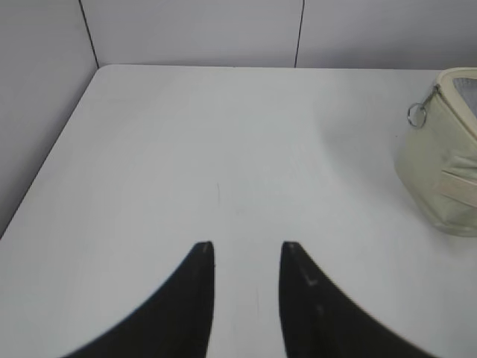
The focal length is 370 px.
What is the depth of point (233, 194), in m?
0.434
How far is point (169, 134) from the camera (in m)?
0.511
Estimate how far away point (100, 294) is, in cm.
34.3
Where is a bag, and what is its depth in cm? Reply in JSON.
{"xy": [440, 156], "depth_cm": 38.8}
